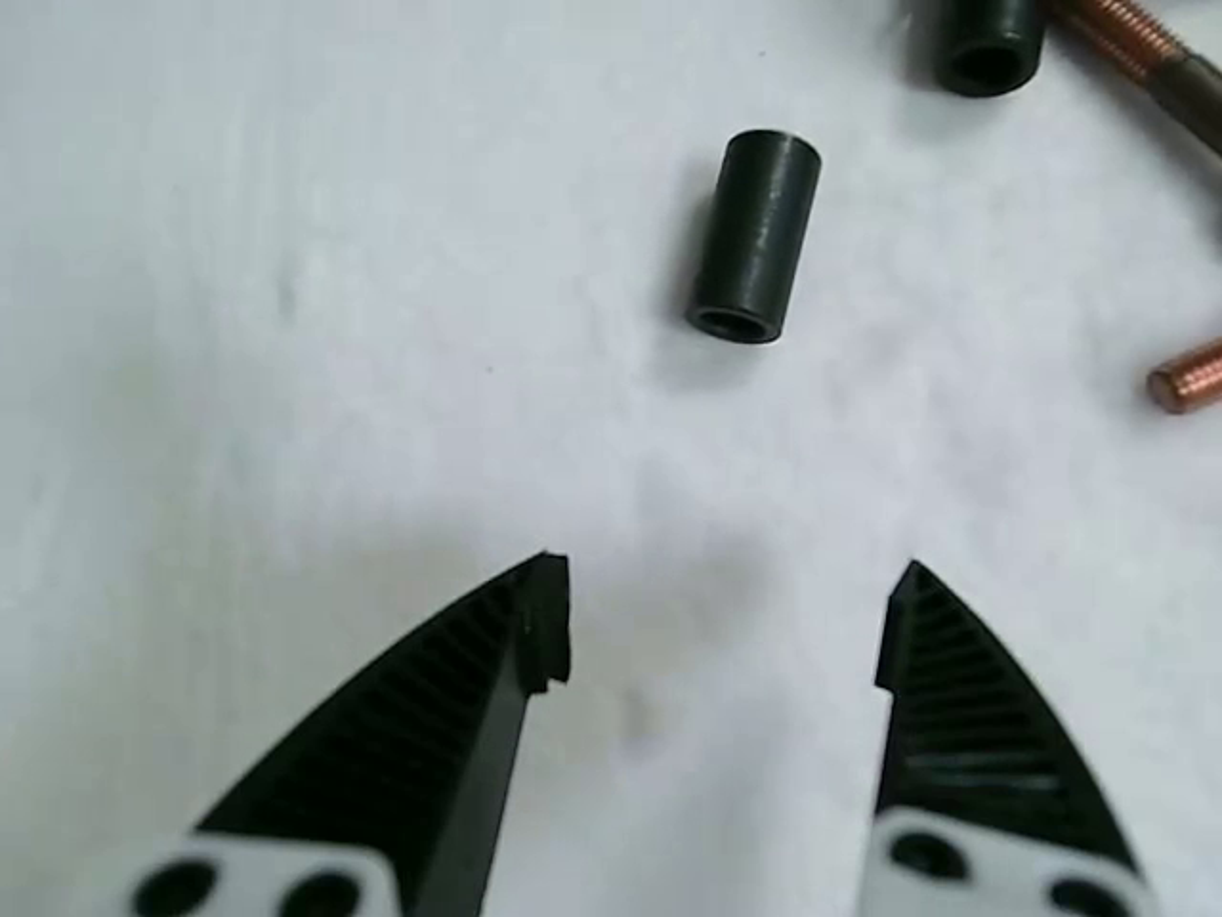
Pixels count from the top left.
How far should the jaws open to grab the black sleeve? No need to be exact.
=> It measures about 0.02 meters.
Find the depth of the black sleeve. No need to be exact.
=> The black sleeve sits about 0.15 meters away.
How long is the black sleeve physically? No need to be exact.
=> I'd guess 0.04 meters.
